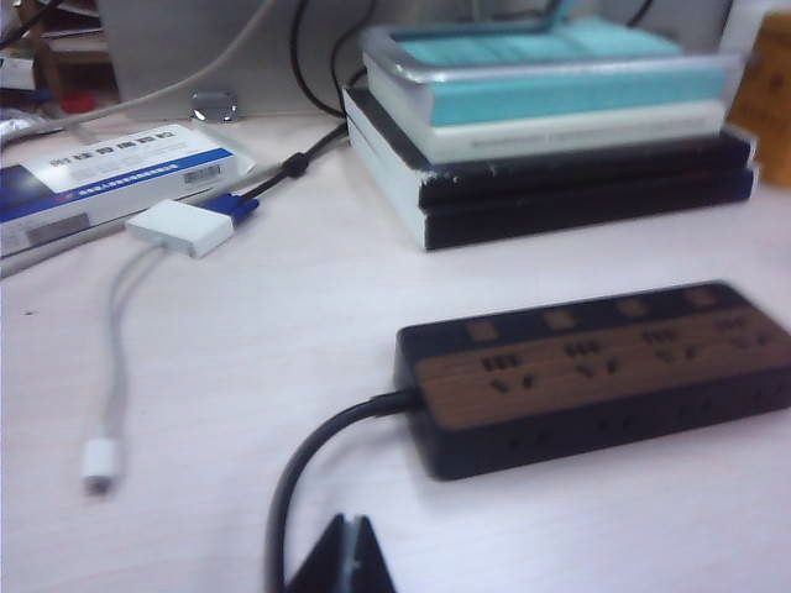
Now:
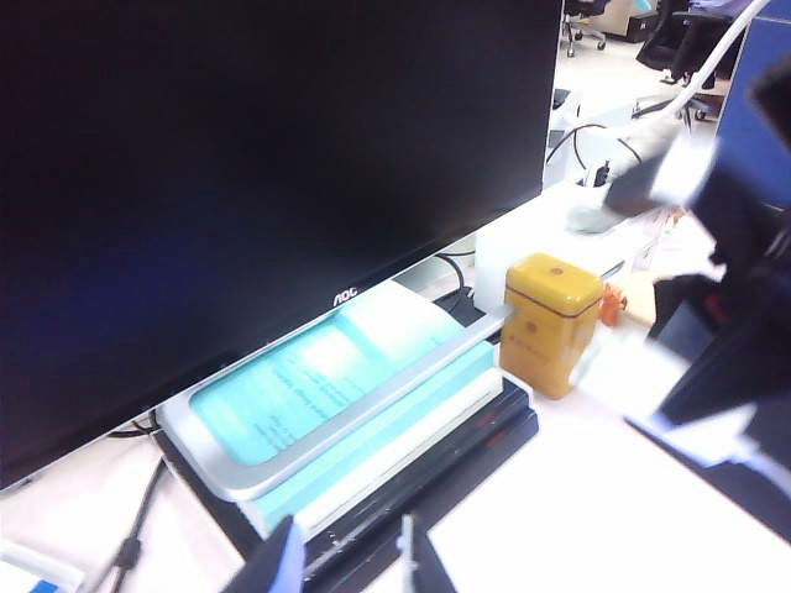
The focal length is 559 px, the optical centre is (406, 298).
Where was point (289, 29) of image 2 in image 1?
out of view
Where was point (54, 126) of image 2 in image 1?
out of view
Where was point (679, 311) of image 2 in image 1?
out of view
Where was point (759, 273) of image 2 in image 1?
out of view
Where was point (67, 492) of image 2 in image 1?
[258, 131]
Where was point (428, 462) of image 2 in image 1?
[612, 154]
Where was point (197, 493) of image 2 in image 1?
[372, 117]
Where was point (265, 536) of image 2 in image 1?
[426, 140]
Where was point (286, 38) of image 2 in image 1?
out of view
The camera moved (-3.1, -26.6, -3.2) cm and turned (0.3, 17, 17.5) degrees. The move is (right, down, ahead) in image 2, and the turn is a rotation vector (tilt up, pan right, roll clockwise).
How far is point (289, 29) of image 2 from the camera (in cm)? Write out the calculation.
Match in image 1: out of view, so can't triangulate
Depth ≈ 31.0 cm
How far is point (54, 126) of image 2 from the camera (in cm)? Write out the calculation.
Match in image 1: out of view, so can't triangulate
Depth ≈ 25.5 cm
